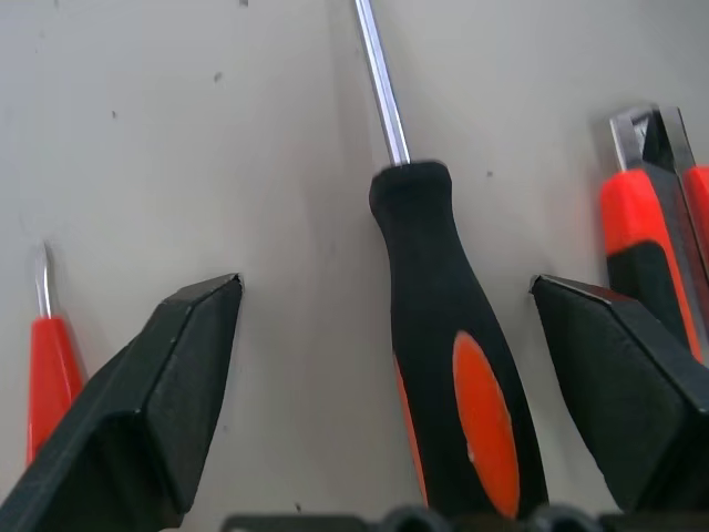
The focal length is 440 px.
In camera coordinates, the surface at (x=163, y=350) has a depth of 65 millimeters.
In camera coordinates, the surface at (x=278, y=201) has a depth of 110 millimeters.
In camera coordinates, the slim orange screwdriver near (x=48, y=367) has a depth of 99 millimeters.
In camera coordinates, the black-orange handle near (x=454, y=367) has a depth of 82 millimeters.
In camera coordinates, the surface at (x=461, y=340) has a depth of 83 millimeters.
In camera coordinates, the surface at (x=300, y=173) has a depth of 111 millimeters.
